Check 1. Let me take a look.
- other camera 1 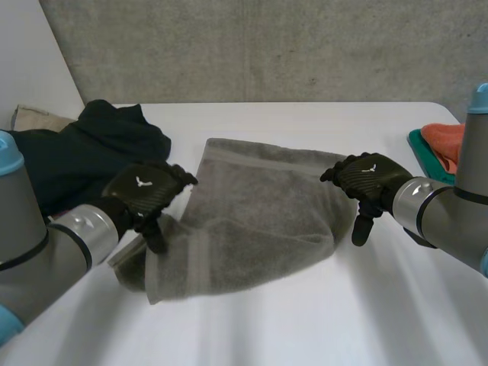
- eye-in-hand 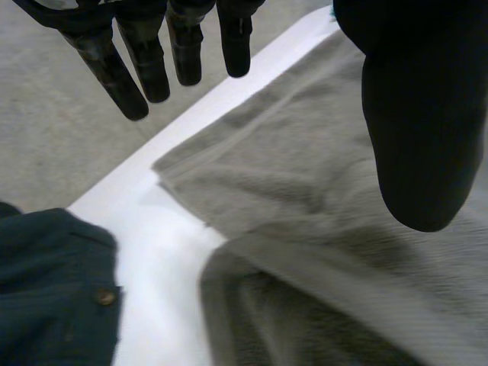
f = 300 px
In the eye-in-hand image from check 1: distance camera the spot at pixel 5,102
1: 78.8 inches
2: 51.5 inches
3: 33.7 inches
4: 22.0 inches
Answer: 4: 22.0 inches
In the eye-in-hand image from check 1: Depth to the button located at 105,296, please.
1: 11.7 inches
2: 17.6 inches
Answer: 1: 11.7 inches
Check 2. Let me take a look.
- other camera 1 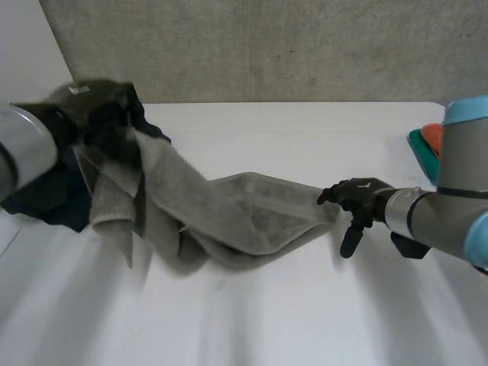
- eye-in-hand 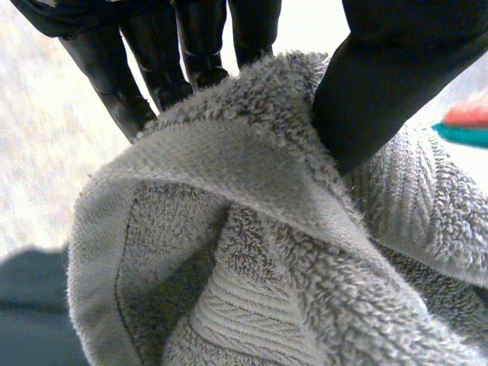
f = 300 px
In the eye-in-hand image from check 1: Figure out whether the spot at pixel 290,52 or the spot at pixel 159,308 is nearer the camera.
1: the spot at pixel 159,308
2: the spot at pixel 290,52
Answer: 1: the spot at pixel 159,308
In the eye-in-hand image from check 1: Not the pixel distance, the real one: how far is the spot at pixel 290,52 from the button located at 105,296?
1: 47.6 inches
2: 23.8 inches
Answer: 2: 23.8 inches
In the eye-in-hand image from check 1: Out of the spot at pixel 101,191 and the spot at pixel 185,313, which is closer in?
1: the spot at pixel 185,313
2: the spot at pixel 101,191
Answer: 1: the spot at pixel 185,313
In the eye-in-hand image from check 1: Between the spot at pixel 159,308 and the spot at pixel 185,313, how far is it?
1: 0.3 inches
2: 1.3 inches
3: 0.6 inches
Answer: 2: 1.3 inches
